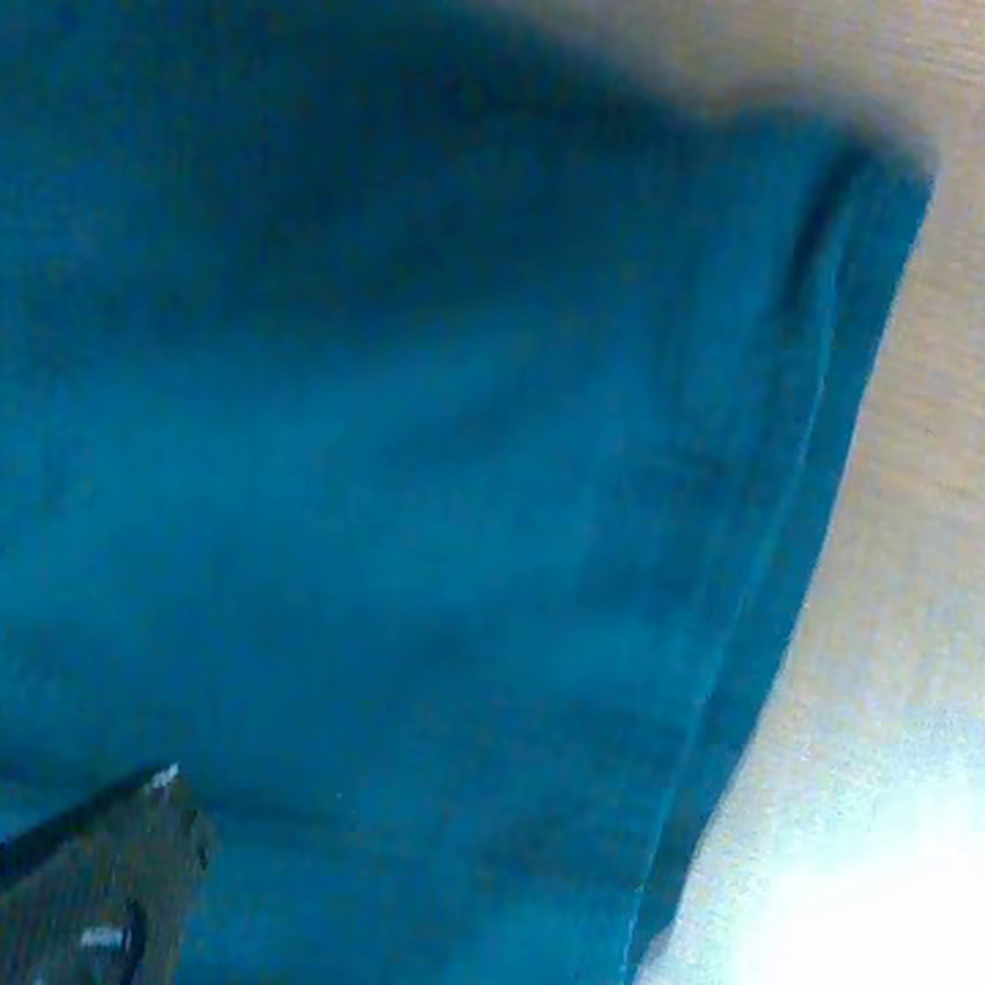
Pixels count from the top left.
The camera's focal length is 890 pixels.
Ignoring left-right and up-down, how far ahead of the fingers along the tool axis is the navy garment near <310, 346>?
15.8 centimetres

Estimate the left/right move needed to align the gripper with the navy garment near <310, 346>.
8.1 centimetres left

